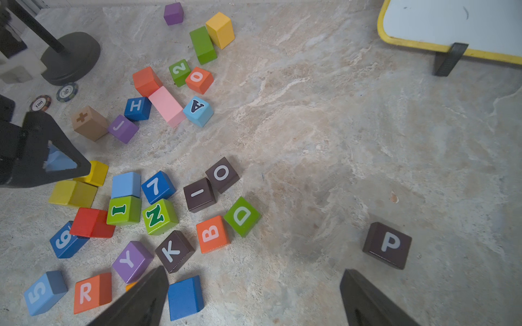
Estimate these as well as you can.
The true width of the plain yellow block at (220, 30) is 0.04 metres.
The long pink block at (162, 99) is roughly 0.03 metres across.
